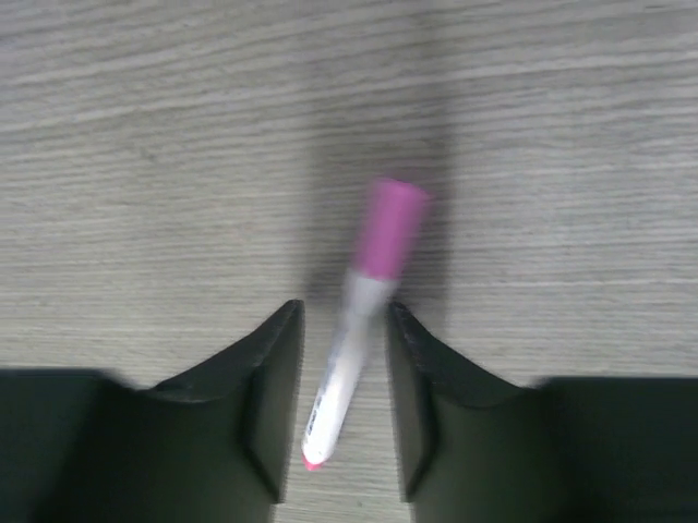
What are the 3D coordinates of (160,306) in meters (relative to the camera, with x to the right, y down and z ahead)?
(-0.077, 0.018, 0.172)

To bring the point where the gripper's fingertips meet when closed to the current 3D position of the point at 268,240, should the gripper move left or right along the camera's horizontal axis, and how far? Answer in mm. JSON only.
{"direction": "left", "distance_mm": 26}

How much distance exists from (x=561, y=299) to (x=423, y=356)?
0.068 metres

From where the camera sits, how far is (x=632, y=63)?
0.111 meters

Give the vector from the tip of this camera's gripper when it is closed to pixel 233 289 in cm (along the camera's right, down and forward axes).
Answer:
(-4.1, -0.7, 1.2)

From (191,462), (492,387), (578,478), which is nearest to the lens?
(578,478)

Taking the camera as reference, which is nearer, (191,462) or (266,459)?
(191,462)

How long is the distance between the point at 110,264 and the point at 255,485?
123 millimetres

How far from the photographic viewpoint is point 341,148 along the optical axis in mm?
134

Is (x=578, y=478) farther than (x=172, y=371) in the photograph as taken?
No

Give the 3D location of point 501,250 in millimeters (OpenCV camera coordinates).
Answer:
(48, -4, 136)

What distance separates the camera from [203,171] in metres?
0.146

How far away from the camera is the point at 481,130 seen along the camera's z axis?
124 millimetres

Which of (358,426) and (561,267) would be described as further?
(358,426)

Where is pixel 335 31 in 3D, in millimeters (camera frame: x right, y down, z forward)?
(-4, -66, 122)

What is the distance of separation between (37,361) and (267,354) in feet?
0.547

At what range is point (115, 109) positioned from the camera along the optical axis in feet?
0.471

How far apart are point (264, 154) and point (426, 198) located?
0.179 ft

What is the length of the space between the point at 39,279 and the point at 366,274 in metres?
0.144

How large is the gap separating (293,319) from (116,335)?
9.9 cm

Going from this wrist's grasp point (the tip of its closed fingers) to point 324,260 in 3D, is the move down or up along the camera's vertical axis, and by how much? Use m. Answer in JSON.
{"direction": "up", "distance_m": 0.018}

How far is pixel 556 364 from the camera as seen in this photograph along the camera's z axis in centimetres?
14.7

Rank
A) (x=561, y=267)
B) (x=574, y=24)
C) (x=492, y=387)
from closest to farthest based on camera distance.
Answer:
(x=492, y=387) < (x=574, y=24) < (x=561, y=267)

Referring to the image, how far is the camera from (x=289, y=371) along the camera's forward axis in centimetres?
12.1

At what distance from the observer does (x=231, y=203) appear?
0.487 ft

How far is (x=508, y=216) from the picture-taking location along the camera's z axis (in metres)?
0.132

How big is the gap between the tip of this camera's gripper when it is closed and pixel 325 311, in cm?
1.0
